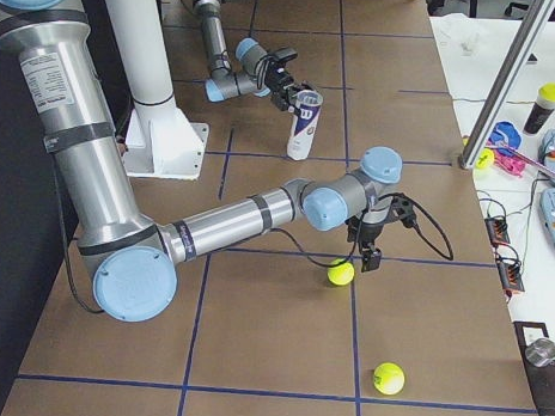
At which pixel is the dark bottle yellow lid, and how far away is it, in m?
(550, 93), 1.560 m
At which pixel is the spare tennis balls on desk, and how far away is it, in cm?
(485, 160), 155.3 cm
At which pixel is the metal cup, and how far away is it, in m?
(538, 353), 1.079 m
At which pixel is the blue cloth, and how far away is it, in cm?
(505, 136), 167.1 cm
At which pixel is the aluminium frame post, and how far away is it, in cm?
(542, 6), 102.3 cm
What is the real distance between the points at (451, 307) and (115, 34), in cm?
112.1
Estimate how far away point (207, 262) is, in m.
1.22
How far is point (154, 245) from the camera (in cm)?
65.1
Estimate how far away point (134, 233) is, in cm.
62.4
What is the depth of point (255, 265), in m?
1.22
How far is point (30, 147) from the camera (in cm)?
115.5
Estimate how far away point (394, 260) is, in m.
1.23
